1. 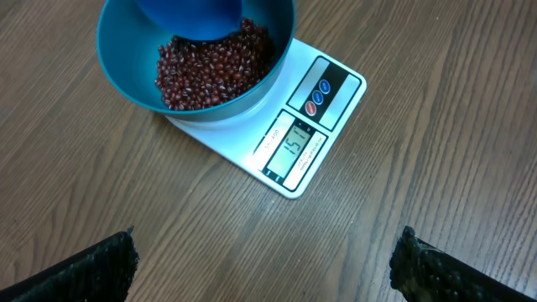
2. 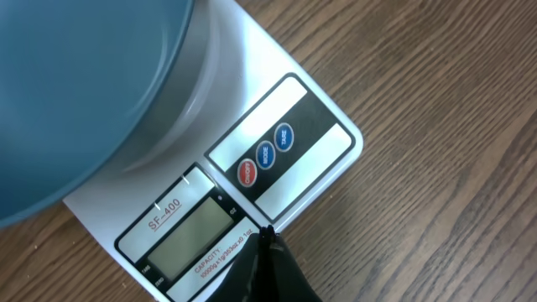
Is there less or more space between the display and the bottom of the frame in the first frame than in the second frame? more
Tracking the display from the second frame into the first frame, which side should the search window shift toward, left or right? right
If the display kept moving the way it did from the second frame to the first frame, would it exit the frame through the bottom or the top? the top
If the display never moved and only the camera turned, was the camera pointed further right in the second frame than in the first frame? yes
